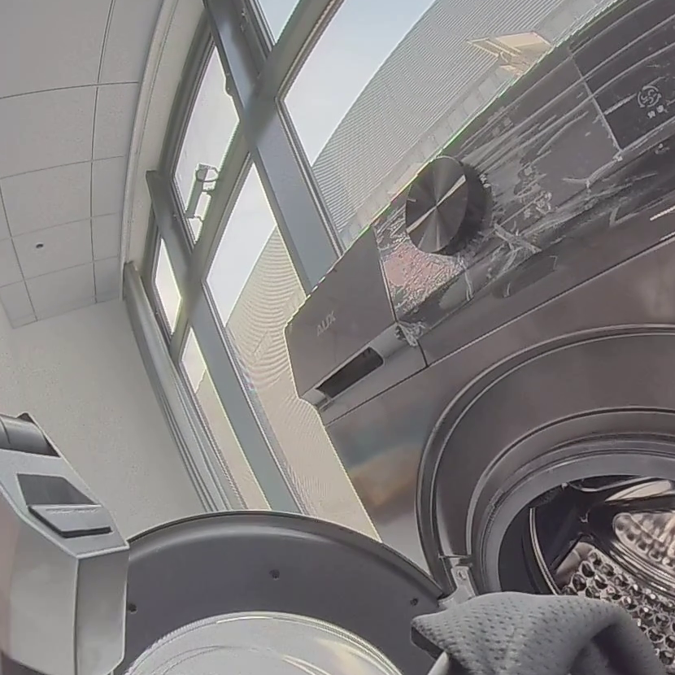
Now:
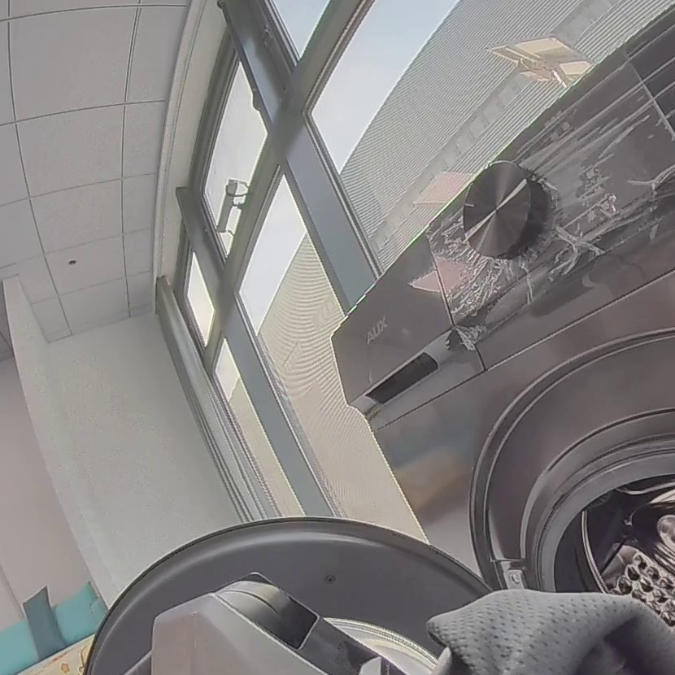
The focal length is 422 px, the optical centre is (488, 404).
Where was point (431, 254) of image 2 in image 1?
[377, 249]
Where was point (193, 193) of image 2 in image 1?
[164, 177]
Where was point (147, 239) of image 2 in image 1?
[116, 223]
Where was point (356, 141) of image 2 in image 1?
[331, 131]
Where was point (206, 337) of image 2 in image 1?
[172, 325]
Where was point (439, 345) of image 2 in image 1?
[383, 340]
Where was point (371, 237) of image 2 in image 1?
[341, 228]
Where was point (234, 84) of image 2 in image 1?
[209, 68]
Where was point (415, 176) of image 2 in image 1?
[385, 168]
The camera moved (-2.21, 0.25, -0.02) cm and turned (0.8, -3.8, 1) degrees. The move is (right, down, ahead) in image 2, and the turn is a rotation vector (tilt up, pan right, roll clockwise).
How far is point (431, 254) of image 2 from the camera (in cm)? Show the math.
In image 1: (377, 249)
Lens distortion: too large to triangulate
Depth by eye ≈ 31.7 cm
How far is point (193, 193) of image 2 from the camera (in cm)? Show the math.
In image 1: (164, 177)
Lens distortion: too large to triangulate
Depth by eye ≈ 246.3 cm
